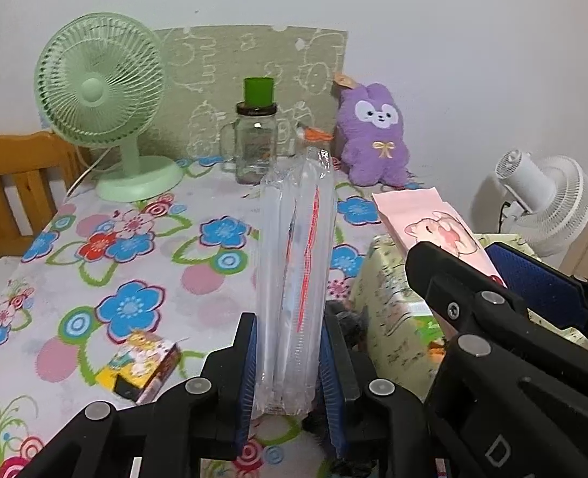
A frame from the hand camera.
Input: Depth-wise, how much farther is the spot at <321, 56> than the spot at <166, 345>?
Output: 329 mm.
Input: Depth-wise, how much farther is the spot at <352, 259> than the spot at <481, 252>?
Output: 303 mm.
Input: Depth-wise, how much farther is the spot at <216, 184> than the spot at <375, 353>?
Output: 310 mm.
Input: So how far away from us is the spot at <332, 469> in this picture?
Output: 200 mm.
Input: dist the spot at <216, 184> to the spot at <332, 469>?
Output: 498 mm.
